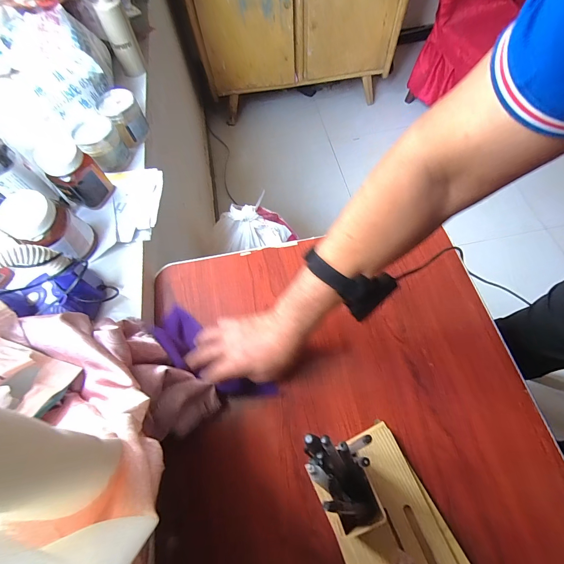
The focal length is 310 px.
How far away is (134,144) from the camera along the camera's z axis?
662 mm

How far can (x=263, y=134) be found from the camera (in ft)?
6.012

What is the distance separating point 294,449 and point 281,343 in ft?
0.538

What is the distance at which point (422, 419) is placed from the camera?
43.6cm

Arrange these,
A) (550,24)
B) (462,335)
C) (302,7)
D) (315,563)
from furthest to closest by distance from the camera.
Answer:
(302,7) → (462,335) → (315,563) → (550,24)

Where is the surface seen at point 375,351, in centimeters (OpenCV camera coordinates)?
(14.7, 10.9, 48.0)

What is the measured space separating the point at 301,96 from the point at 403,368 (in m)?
1.815

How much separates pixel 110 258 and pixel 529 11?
57.9cm

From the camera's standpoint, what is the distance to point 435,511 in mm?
380

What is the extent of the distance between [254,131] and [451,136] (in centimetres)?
177.4

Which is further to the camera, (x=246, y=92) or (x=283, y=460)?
(x=246, y=92)

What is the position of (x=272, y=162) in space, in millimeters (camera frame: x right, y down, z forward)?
(-60, -752, 1923)

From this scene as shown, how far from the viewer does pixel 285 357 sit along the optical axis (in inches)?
15.89

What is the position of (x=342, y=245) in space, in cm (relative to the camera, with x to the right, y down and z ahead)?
(6.5, -3.9, 32.7)

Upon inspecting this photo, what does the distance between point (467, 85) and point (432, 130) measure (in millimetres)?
38

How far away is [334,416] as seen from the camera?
44.8 cm

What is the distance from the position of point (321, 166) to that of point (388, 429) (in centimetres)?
185.8

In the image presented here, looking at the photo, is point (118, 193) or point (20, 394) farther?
point (118, 193)

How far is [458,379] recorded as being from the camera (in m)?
0.459

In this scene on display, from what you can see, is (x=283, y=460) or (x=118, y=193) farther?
(x=118, y=193)

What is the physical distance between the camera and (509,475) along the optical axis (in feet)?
1.347

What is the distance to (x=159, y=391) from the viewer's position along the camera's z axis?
1.242ft

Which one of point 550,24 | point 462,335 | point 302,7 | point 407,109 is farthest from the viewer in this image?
point 407,109
